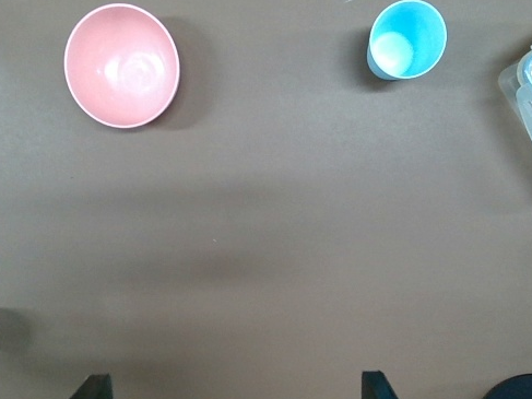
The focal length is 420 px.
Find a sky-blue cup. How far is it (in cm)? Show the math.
Position in the image: (409, 33)
Edge pixels: (406, 0), (406, 78)
Size in the image = 78 - 0 = 78 px
Physical size ≈ 8.5 cm
Distance = focal length × physical size / size in the image = 420 × 8.5 / 78 = 45.8 cm
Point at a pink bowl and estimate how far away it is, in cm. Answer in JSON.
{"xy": [122, 60], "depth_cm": 51.0}
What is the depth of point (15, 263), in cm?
58.8
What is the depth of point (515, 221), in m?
0.529
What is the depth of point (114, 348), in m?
0.603
